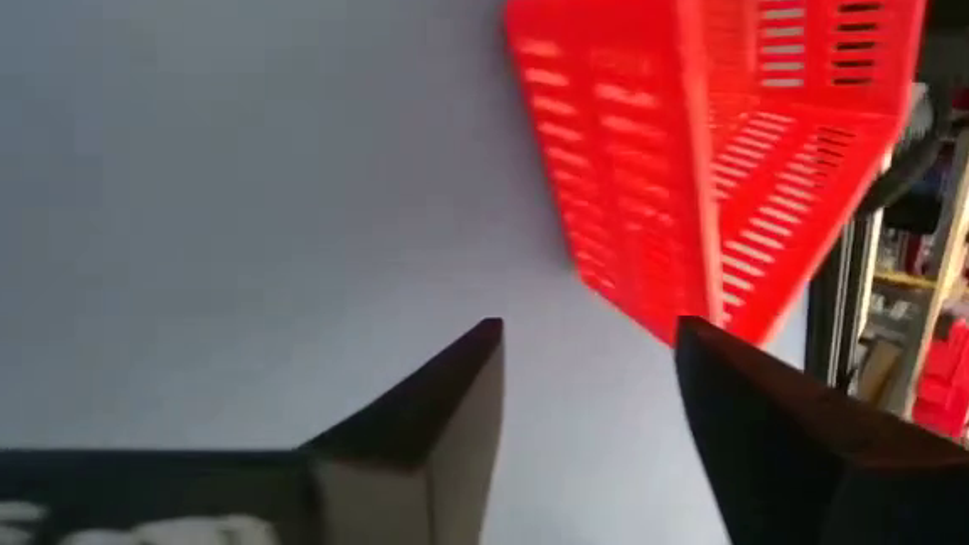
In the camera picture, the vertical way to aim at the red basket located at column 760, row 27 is up.
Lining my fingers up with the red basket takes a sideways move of 8.2 cm right.
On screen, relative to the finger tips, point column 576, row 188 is higher.
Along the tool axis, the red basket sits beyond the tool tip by 15.0 cm.
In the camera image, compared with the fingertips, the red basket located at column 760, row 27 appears higher.
